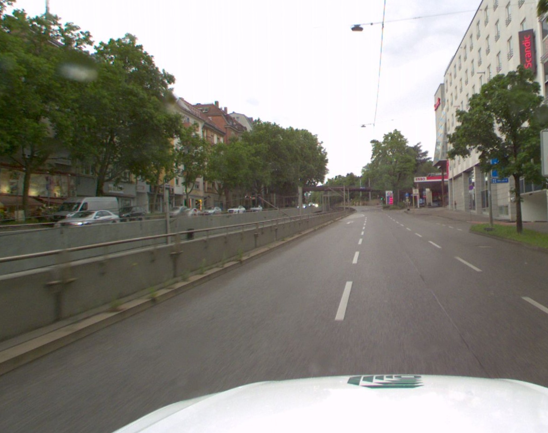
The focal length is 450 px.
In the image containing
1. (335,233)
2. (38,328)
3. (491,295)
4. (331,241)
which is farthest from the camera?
(335,233)

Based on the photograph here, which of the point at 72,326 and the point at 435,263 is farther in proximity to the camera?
the point at 435,263

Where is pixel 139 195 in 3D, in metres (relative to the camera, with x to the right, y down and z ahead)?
(-17.96, -3.06, 70.60)

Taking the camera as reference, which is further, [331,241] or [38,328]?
[331,241]

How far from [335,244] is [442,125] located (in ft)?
173

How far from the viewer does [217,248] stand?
1252 centimetres

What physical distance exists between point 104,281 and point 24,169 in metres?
39.9

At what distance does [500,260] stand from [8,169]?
47.9 meters

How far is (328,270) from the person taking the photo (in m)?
10.4

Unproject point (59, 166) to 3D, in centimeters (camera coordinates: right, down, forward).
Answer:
(-2174, -535, 5466)

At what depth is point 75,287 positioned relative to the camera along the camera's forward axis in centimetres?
693

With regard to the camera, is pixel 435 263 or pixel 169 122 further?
pixel 169 122

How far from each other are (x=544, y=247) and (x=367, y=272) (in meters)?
7.07

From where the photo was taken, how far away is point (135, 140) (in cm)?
5073

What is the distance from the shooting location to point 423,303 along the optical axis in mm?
6537

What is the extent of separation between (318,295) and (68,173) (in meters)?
52.7

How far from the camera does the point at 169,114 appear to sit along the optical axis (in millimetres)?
47093

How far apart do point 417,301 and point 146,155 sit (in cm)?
4438

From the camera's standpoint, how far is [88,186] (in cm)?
5901

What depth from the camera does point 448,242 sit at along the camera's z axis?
654 inches

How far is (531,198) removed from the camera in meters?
33.9

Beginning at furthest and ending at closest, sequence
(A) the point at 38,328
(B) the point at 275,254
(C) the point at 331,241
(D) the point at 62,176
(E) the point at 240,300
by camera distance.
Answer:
(D) the point at 62,176
(C) the point at 331,241
(B) the point at 275,254
(E) the point at 240,300
(A) the point at 38,328

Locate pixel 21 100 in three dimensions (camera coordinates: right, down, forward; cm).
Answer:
(-1777, -850, 3834)
